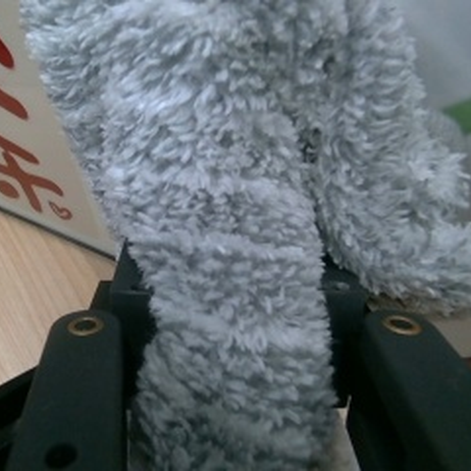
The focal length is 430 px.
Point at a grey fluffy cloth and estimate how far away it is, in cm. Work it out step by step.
Location: (230, 197)
Opposite edges: (128, 247), (463, 156)
Span in the image = sqrt((463 - 128)^2 + (247 - 156)^2) = 347 px
Real span: about 6.1 cm
Distance = focal length * real span / span in the image = 430 * 6.1 / 347 = 7.6 cm
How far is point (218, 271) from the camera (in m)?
0.071
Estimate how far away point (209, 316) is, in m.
0.072
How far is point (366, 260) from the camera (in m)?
0.080
